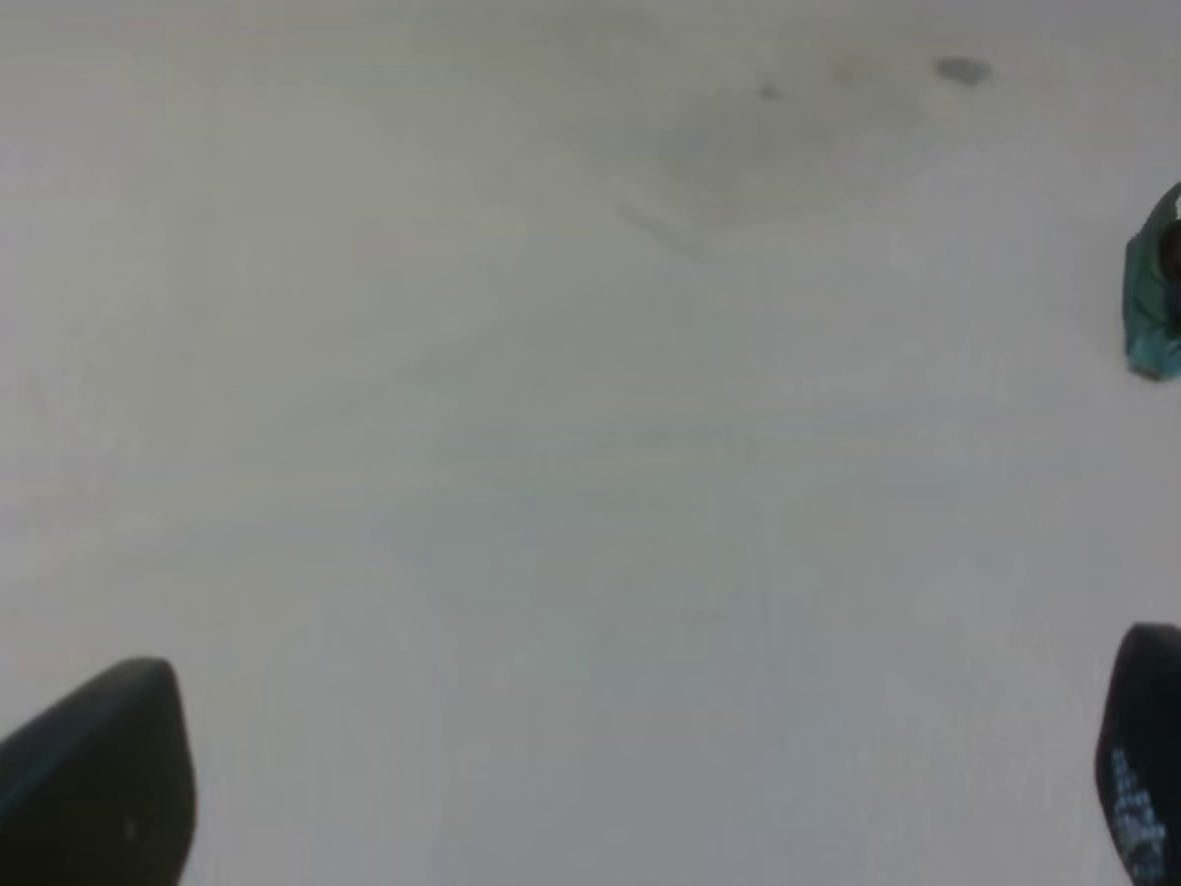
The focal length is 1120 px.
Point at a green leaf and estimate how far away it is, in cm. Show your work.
Location: (1152, 294)
Edge pixels: (1151, 211), (1151, 379)
Size in pixels = 379 − 211 = 168 px
Physical size ≈ 6.4 cm
Depth = focal length × physical size ÷ size in pixels = 1120 × 6.4 ÷ 168 = 42.7 cm
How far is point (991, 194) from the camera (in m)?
0.49
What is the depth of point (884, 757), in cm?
35.8
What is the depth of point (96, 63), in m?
0.51
